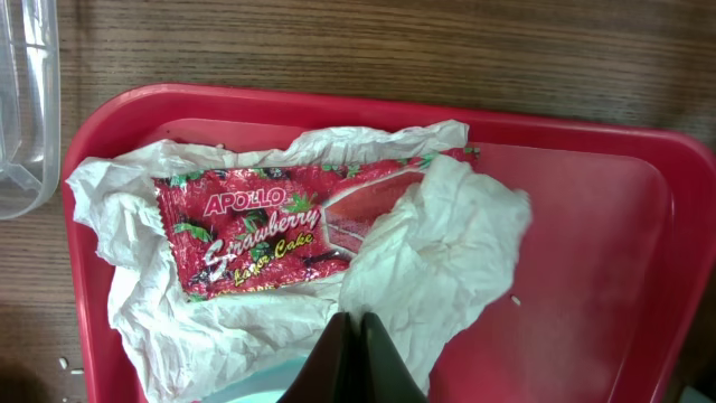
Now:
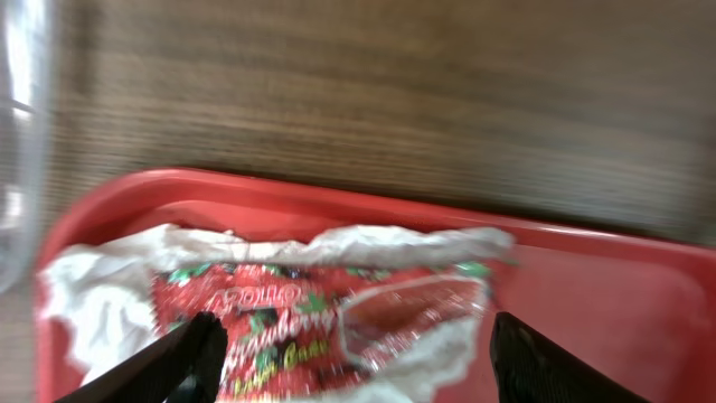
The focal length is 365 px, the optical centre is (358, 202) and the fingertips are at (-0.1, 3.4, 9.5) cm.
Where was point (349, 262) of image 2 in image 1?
[326, 163]
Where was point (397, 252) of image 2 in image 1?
[368, 150]
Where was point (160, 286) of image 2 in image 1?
[162, 191]
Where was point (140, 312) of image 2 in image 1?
[148, 216]
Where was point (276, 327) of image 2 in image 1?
[267, 226]
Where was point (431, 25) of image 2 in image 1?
out of view
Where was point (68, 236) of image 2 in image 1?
[83, 151]
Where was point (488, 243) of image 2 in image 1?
[449, 136]
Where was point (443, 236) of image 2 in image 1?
[407, 133]
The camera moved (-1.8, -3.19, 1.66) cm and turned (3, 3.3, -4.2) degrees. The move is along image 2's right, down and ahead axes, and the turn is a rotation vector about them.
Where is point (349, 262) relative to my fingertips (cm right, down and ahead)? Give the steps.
Same point in image 1: (326, 163)
Lens distortion: small
Corrected for the turn = (326, 163) rotated by (-3, -3.3, 4.2) degrees = (307, 179)
Disparity in y = 179 - 262 = -83 px
Pixels from centre = 179 - 202 = -23 px
Depth = (focal length · move down - pixels from centre · move ahead) / disparity = (365 · (-3.19) - (-23) · 1.66) / (-83) = (-1164.35 - (-38.18)) / (-83) = -1126.17 / (-83) = 13.6 cm
Right of the camera = (x - centre x) · depth / focal length = (349 - 358) · 13.6 / 365 = -0.3 cm
Down from the camera = (y - centre y) · depth / focal length = (262 - 202) · 13.6 / 365 = 2.2 cm
From the fingertips = (right, down, depth) - fingertips = (-0.3, 2.2, 13.6) - (-0.1, 3.4, 9.5) = (-0.2, -1.2, 4.1) cm
Between the fingers? no
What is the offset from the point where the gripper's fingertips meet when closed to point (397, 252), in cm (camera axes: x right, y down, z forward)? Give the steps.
Same point in image 1: (368, 150)
Lens distortion: small
Corrected for the turn = (368, 150) rotated by (-3, -3.3, 4.2) degrees = (350, 169)
Disparity in y = 169 - 252 = -83 px
Pixels from centre = 169 - 202 = -33 px
Depth = (focal length · move down - pixels from centre · move ahead) / disparity = (365 · (-3.19) - (-33) · 1.66) / (-83) = (-1164.35 - (-54.78)) / (-83) = -1109.57 / (-83) = 13.4 cm
Right of the camera = (x - centre x) · depth / focal length = (397 - 358) · 13.4 / 365 = 1.4 cm
Down from the camera = (y - centre y) · depth / focal length = (252 - 202) · 13.4 / 365 = 1.8 cm
From the fingertips = (right, down, depth) - fingertips = (1.4, 1.8, 13.4) - (-0.1, 3.4, 9.5) = (1.5, -1.6, 3.9) cm
Between the fingers? no
